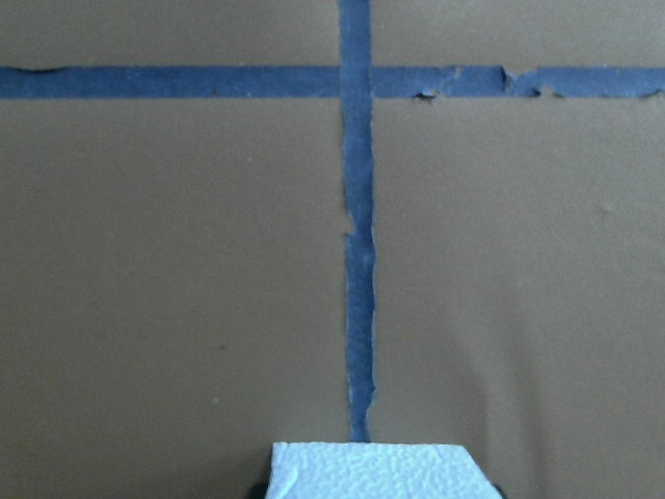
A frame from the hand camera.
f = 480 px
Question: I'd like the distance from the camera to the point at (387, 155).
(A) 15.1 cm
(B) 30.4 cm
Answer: (A) 15.1 cm

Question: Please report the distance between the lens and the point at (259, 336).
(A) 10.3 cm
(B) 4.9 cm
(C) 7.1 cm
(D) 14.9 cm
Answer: (D) 14.9 cm

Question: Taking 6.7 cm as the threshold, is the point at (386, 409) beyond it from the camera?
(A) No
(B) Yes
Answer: (B) Yes

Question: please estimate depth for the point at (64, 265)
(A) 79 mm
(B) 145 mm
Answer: (B) 145 mm

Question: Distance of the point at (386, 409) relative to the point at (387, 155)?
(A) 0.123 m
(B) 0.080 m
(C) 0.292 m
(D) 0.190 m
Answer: (B) 0.080 m

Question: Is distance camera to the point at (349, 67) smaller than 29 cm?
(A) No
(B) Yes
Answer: (B) Yes

